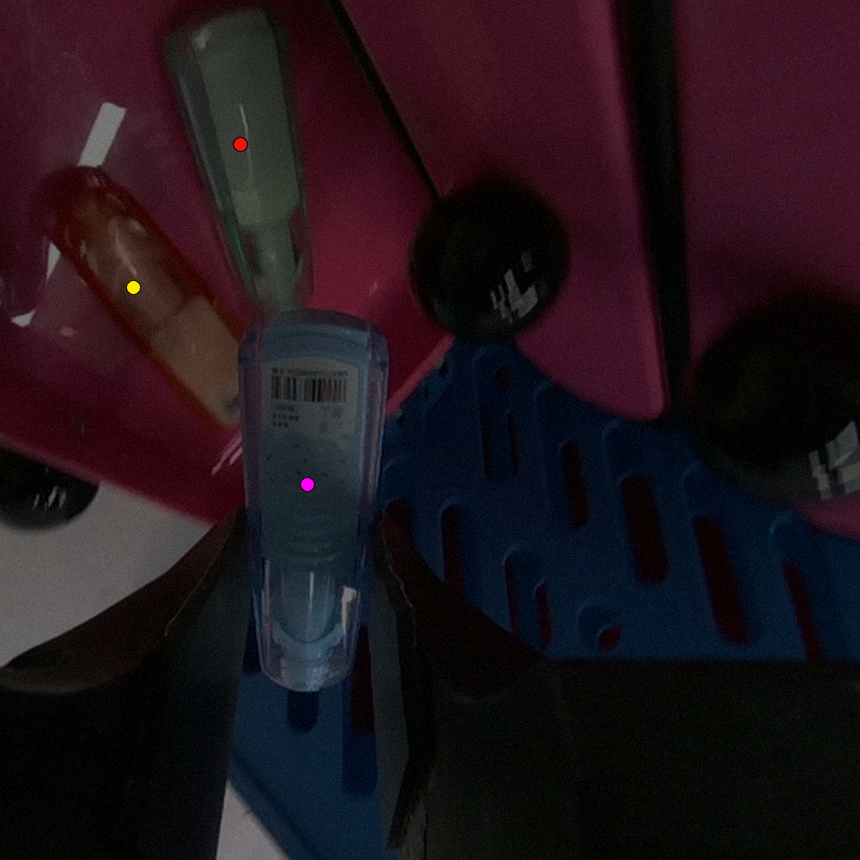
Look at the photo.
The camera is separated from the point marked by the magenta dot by 13 cm.
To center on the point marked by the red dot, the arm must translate left.
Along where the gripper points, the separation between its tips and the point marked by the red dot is 7 cm.
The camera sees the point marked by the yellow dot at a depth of 17 cm.
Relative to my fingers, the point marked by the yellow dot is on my left.
